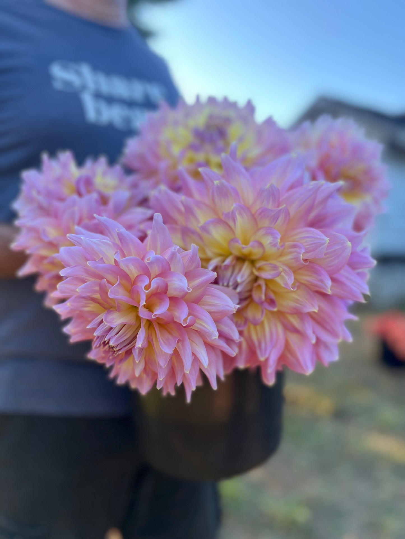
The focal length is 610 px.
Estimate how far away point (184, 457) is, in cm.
67.0
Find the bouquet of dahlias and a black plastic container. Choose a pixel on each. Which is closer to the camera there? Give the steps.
Bouquet of dahlias: pixel (207, 243), depth ≈ 52.5 cm
Black plastic container: pixel (212, 428), depth ≈ 64.8 cm
Depths: 52.5 < 64.8
Closer: bouquet of dahlias
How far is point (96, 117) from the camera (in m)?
0.861
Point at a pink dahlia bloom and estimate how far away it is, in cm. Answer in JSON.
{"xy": [276, 257], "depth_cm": 50.8}
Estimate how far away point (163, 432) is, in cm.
66.9
